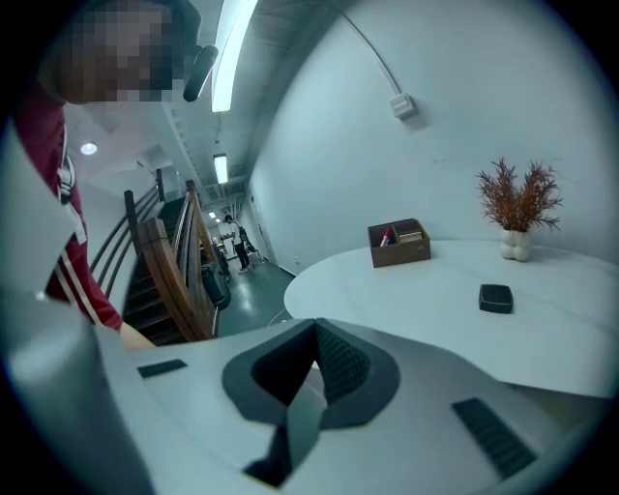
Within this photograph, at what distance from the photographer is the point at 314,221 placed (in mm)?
1395

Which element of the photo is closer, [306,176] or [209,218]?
[306,176]

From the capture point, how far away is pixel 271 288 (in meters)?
2.531

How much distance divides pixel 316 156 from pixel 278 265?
2867 millimetres

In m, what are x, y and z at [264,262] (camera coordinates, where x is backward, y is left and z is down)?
(-4.492, 1.588, 0.541)

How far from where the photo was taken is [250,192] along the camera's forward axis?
3575 mm

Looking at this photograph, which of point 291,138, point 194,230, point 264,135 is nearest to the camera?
point 291,138

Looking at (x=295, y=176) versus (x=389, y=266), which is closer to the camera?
(x=389, y=266)

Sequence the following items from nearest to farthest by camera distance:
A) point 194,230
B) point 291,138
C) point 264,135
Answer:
point 291,138 < point 264,135 < point 194,230

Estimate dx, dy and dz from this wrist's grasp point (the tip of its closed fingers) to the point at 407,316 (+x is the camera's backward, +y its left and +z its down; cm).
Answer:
(-13.6, -19.2, 8.8)

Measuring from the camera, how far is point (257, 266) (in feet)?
13.851

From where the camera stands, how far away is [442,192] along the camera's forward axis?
18.06 inches

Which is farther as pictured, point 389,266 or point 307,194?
point 307,194

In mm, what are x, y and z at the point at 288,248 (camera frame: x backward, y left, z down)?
(-2351, 417, 55)

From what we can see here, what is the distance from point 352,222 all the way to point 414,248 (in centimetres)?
58.7

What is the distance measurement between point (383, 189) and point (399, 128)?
0.308 m

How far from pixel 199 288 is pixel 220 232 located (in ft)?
9.939

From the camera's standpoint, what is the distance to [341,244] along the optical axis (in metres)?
1.159

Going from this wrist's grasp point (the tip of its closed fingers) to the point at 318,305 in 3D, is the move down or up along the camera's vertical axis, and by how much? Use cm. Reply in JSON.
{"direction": "down", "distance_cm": 10.9}

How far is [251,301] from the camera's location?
2.218 m

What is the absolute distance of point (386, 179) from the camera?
2.160 ft

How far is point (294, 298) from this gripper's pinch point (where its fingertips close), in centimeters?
36.6

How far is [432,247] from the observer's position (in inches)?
18.84

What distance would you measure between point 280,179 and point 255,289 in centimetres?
204.5

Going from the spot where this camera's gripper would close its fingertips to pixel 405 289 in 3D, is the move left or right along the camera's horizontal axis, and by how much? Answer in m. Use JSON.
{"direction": "right", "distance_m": 0.237}

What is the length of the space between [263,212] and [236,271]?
235.7cm

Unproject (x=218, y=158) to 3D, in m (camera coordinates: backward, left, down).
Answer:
(-1.890, 1.552, -1.416)
